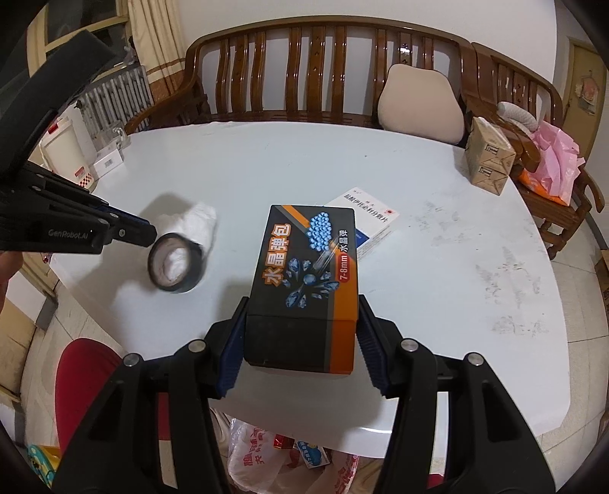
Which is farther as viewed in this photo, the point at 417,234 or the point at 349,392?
the point at 417,234

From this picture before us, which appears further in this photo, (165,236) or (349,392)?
(165,236)

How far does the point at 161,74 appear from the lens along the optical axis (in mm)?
897

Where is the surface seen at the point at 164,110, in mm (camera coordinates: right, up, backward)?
(-762, 729, -950)

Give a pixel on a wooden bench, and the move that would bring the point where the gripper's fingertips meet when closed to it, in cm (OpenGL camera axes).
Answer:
(324, 76), offset (10.1, 92.0, -87.3)

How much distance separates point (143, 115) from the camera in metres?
0.811

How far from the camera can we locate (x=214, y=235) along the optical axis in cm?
23.8

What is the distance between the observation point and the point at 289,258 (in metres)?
0.115

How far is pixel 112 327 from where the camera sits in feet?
0.552

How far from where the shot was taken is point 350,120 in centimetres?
101.2

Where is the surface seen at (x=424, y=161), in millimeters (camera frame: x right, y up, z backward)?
(189, 131, -319)

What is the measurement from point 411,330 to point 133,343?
244 mm

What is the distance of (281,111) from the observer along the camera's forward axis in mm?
1157

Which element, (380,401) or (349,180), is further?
(349,180)

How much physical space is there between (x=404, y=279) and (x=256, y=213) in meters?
0.169

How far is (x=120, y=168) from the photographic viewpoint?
39.6cm

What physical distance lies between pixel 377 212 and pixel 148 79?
4.881ft

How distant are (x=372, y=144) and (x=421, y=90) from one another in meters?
0.785
